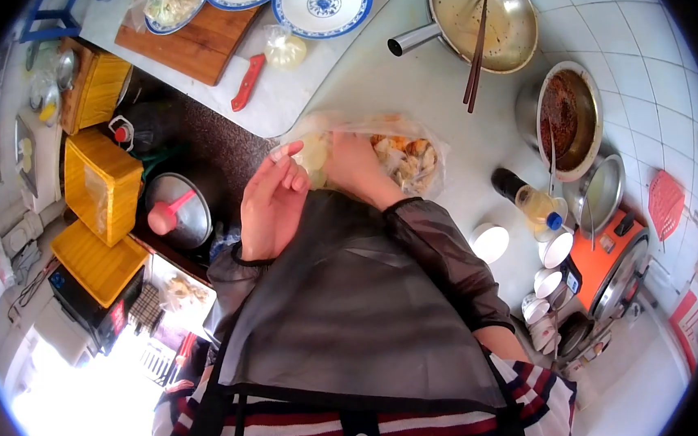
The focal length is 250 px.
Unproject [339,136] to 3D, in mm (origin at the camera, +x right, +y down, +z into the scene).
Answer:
(-15, -124, 368)

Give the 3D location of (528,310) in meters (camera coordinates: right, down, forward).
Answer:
(0.676, 0.351, 0.718)

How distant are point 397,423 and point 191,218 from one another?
45.69 inches

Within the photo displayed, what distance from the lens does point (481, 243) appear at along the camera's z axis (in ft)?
1.849

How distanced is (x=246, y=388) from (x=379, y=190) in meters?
0.281

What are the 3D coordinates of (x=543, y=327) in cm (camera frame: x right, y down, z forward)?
(75.0, 42.4, 67.6)

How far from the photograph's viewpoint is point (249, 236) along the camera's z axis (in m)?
0.245

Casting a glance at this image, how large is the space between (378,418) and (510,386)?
12.4 cm

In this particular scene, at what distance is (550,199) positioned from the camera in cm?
37.8

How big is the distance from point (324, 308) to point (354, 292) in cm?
3.4

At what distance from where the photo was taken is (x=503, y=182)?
1.575ft

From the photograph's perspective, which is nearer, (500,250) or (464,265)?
(464,265)

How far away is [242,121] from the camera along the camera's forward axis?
0.440 meters

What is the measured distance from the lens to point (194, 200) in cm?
97.4

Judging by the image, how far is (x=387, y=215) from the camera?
333mm

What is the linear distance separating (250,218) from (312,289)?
95 mm

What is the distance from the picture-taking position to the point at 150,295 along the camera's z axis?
0.922 metres

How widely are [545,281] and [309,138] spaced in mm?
875

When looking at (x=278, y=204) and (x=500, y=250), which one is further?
(x=500, y=250)

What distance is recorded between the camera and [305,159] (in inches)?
15.42
